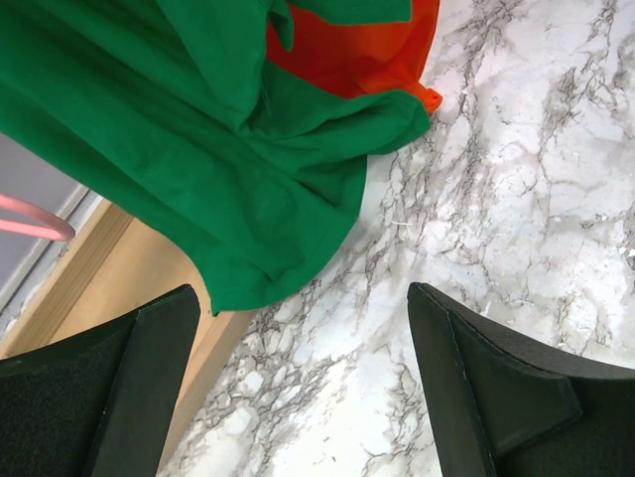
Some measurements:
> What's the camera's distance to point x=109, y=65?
Roughly 296 mm.
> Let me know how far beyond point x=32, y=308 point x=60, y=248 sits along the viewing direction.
Roughly 93 mm.
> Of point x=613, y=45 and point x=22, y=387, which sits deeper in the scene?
Point x=613, y=45.
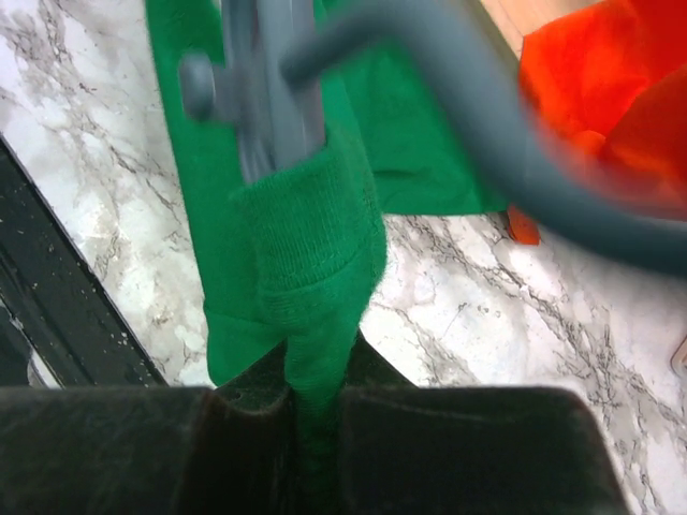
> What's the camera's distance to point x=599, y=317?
Roughly 410 mm.
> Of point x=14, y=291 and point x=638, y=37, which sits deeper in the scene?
Point x=638, y=37.
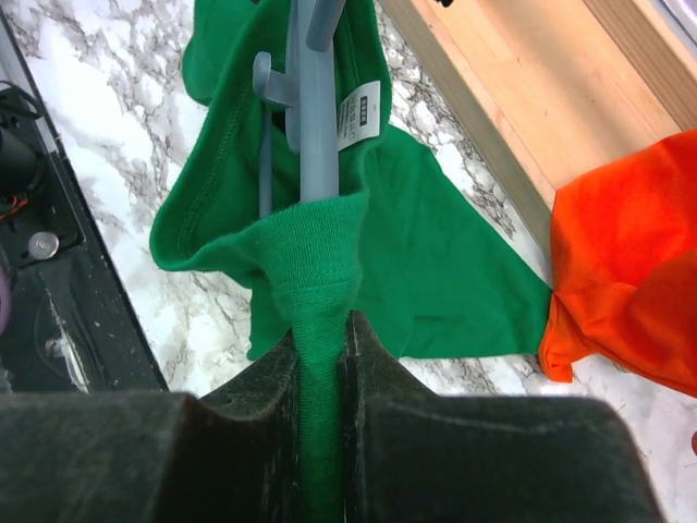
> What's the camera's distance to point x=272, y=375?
Roughly 87 mm.
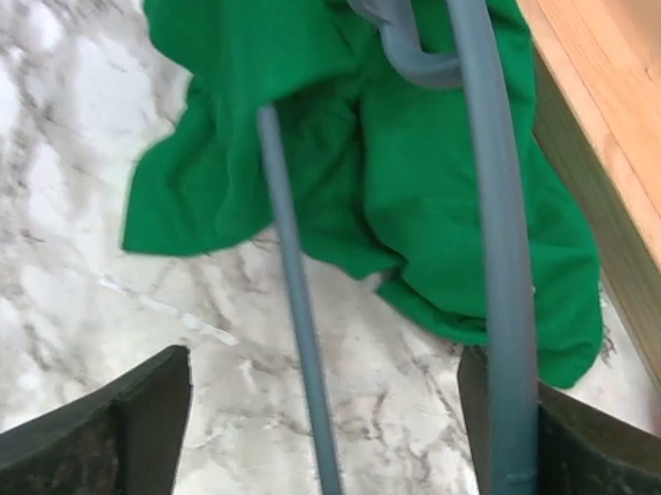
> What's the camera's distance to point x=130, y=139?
Roughly 374 mm.
